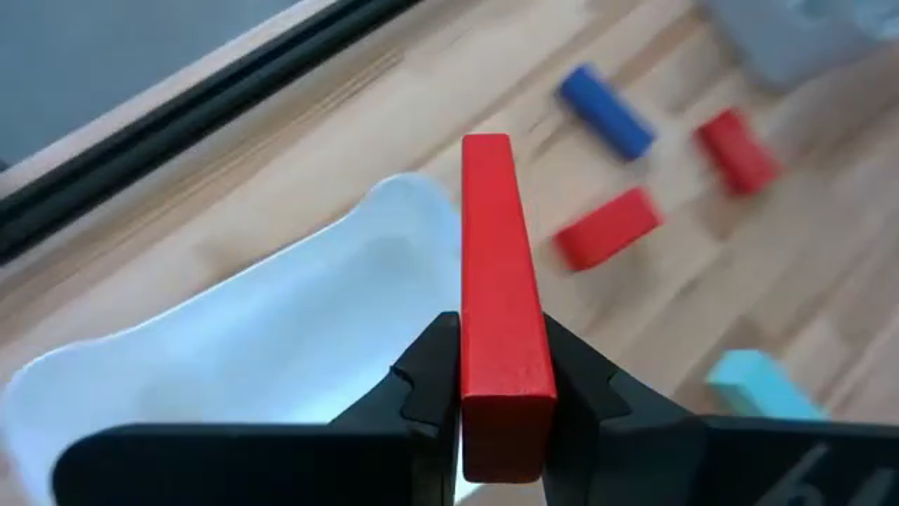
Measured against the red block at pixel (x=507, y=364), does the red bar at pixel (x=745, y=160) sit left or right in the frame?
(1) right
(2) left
1
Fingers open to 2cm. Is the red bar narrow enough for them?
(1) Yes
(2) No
2
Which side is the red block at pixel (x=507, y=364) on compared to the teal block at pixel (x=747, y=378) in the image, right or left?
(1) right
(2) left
2
